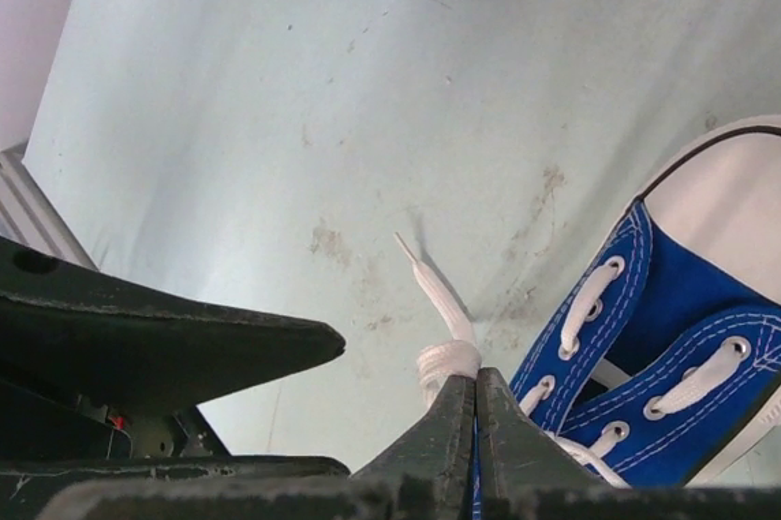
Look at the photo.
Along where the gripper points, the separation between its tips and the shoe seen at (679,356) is 3.2 centimeters.
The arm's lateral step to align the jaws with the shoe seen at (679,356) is 6.8 centimeters to the right.
